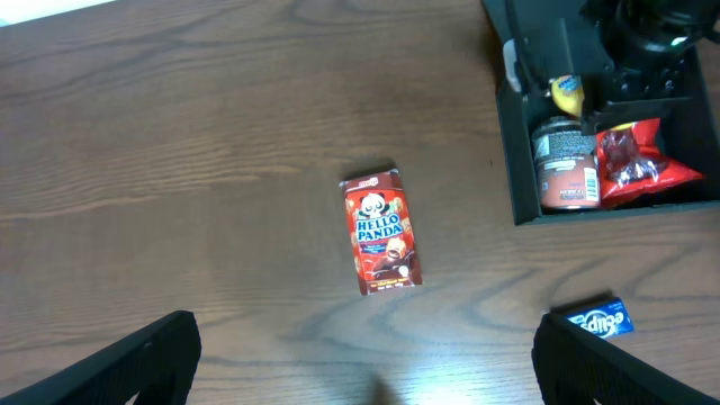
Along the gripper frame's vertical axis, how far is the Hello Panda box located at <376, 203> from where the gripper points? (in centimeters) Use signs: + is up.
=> -12.7
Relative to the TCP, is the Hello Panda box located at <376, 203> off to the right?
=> yes
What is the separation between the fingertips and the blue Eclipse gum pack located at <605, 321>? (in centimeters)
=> 44.1
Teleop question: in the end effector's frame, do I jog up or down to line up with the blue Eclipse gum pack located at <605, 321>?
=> down
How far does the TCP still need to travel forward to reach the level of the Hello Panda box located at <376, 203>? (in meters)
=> 0.333
